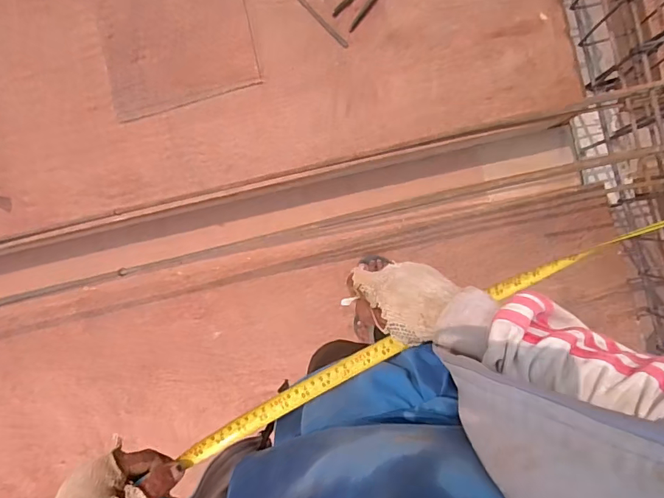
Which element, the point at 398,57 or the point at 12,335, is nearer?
the point at 398,57

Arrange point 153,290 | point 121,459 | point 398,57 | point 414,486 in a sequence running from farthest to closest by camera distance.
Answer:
1. point 153,290
2. point 398,57
3. point 121,459
4. point 414,486

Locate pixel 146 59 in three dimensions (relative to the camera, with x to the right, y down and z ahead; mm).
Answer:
(-555, -567, 1411)

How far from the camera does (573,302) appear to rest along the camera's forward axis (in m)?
1.336

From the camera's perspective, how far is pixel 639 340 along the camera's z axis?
1.286 m

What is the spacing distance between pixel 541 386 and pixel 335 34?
1.223m

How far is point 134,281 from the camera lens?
58.31 inches

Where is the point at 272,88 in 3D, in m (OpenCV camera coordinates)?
(-0.174, -0.471, 1.364)

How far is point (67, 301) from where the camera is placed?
4.894 ft

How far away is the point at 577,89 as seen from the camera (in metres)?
1.242

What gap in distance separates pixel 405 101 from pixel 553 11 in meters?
0.475

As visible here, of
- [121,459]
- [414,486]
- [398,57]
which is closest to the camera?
[414,486]

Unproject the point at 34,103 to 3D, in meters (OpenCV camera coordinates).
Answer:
(-0.907, -0.443, 1.452)

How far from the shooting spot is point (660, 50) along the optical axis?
1.064 metres

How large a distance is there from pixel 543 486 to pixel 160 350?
4.707ft

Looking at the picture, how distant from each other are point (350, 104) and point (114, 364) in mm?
1079

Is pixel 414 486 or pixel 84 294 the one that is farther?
pixel 84 294

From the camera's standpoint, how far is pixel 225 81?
4.555 ft

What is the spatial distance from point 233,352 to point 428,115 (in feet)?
3.011

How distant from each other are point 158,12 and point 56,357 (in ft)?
3.615

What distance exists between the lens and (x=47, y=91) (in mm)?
1446

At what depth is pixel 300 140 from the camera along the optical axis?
1367mm

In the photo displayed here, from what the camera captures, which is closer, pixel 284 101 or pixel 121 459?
pixel 121 459
